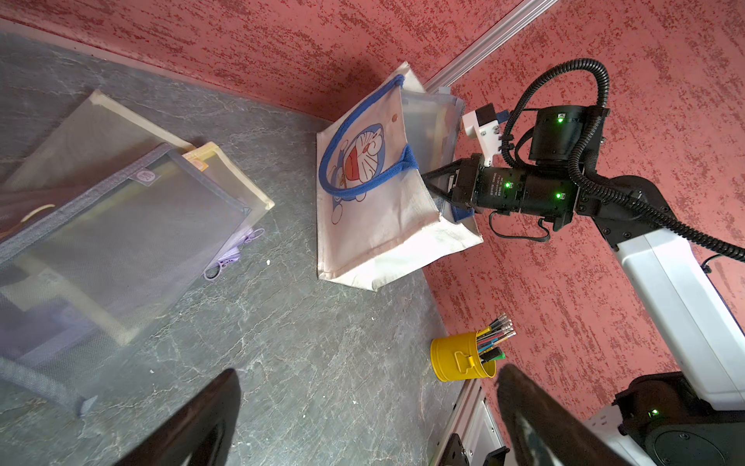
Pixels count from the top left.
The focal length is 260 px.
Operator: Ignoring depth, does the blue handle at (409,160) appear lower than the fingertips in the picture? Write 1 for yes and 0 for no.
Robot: 0
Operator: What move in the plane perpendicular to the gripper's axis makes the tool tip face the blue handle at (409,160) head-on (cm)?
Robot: right 5.2, up 1.0
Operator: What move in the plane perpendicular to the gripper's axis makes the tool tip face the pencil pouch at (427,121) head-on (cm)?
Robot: right 10.2, up 4.1
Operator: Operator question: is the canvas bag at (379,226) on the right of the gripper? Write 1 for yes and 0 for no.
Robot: 1
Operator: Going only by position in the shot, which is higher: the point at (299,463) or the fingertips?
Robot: the fingertips
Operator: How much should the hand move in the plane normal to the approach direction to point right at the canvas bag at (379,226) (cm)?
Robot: right 1.4, down 8.2
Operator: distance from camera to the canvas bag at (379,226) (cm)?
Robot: 39.0
